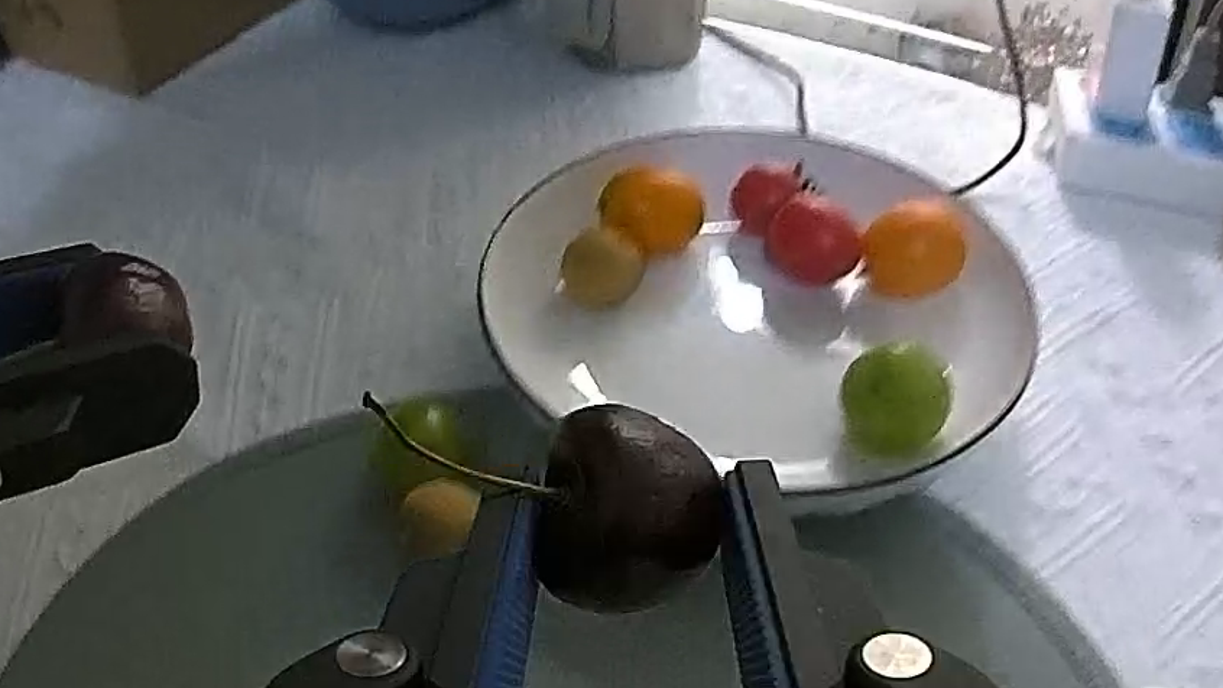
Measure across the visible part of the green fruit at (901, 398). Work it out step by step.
Actual size ≈ 3.1 cm
Edge pixels: (843, 408), (952, 390)
Size in the image = √((952 - 843)² + (408 - 390)²) = 110 px
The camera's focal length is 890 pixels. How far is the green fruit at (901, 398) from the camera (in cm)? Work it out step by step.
Distance = focal length · actual size / size in the image = 890 · 3.1 / 110 = 25.1 cm
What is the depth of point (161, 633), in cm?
20.6
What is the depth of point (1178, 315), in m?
0.297
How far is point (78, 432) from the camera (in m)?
0.108
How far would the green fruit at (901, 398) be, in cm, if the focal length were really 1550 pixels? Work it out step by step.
Distance = focal length · actual size / size in the image = 1550 · 3.1 / 110 = 43.7 cm
